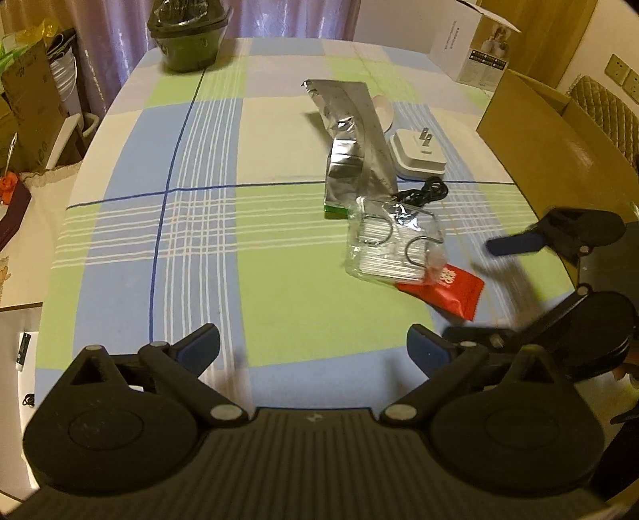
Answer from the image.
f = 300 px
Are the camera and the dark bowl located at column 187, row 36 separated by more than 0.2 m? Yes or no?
yes
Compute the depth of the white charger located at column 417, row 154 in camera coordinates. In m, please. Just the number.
0.298
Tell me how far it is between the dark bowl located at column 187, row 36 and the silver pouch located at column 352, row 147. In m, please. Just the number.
0.321
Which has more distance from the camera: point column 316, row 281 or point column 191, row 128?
point column 191, row 128
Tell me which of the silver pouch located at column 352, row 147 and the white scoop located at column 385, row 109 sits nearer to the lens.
silver pouch
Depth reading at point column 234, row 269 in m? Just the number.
0.231
